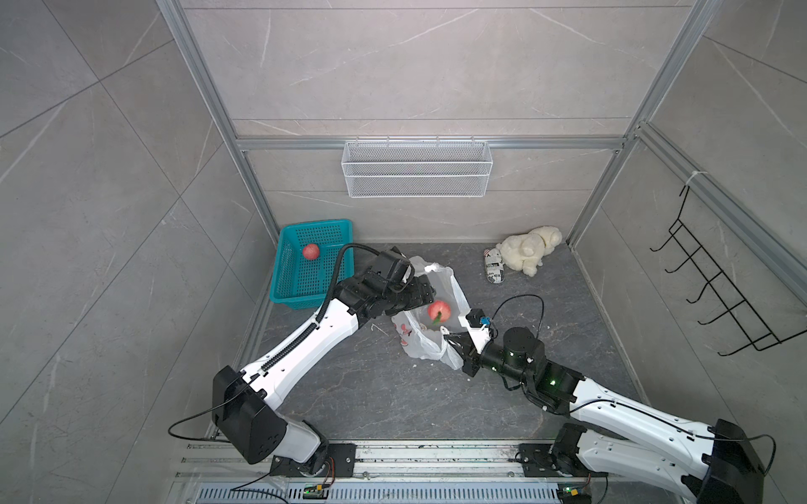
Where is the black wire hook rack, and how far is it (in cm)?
(735, 304), 63.8 cm
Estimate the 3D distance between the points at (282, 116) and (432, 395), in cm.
91.2
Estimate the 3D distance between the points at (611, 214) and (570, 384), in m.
0.771
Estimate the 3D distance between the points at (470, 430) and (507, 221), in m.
0.754
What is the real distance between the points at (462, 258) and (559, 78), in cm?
62.9
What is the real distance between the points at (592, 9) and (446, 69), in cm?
34.6
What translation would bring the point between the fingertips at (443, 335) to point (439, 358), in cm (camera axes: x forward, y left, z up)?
1.1, 0.8, -5.6
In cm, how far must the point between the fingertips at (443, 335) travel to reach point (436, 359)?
6.5
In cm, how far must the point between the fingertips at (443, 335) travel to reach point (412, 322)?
9.1
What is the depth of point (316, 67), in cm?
79.2
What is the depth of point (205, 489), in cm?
72.3
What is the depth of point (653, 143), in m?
0.831
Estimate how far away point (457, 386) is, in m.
0.874
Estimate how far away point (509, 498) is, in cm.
71.2
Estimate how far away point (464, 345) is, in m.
0.663
